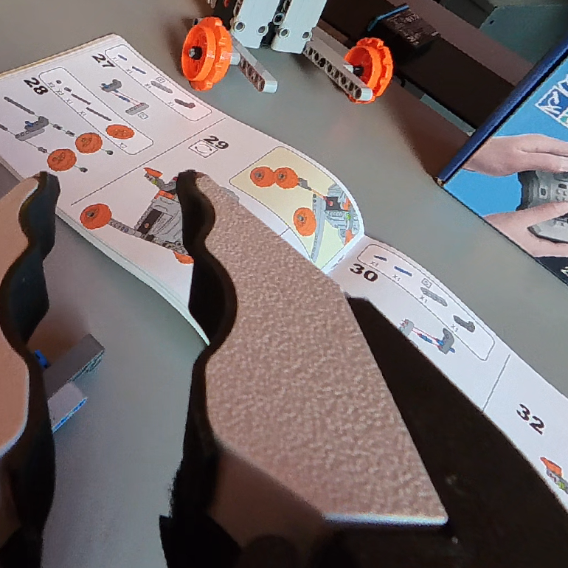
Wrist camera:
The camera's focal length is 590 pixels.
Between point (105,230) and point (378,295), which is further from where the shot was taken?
point (378,295)

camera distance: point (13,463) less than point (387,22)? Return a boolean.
true

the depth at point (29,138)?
253 mm

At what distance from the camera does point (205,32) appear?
312 mm

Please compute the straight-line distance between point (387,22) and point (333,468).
459 mm

